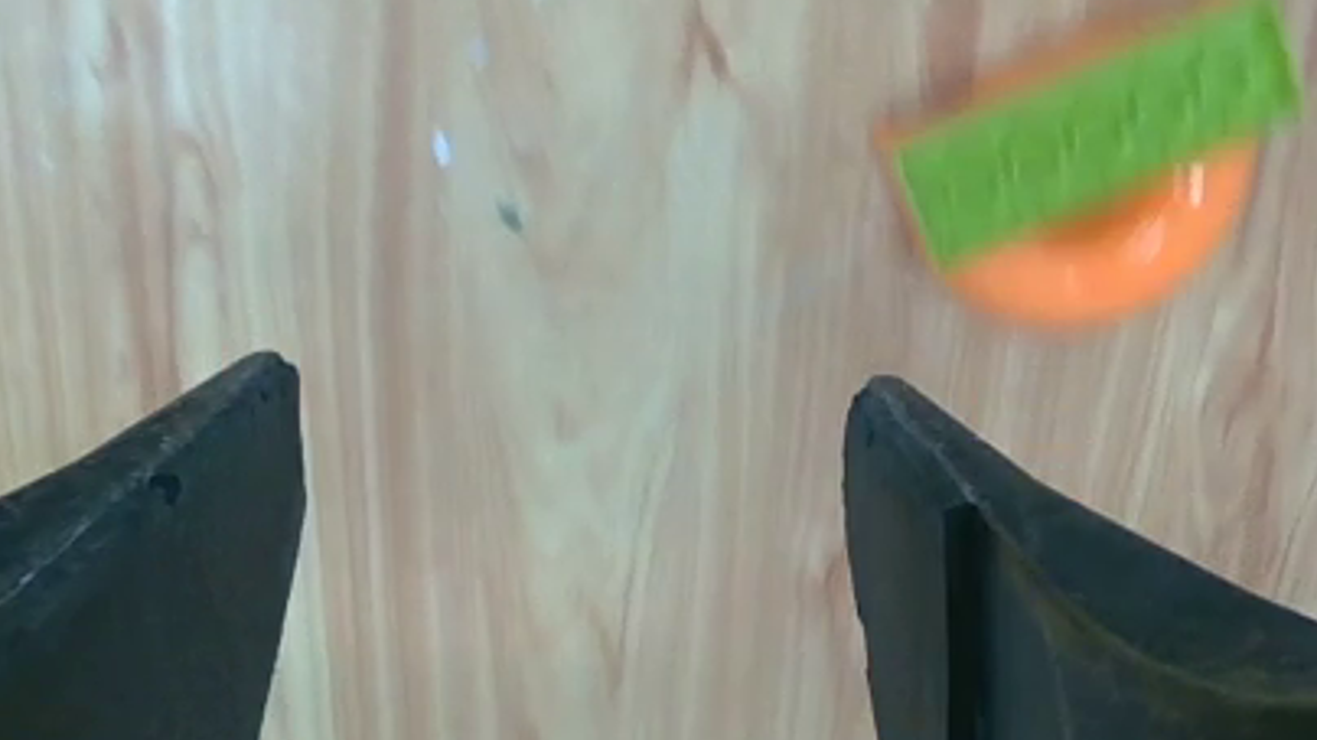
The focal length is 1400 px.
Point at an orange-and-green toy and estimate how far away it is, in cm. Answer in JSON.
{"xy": [1074, 184], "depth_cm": 33.8}
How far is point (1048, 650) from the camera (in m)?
0.08
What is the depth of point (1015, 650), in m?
0.08
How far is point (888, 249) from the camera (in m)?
0.37
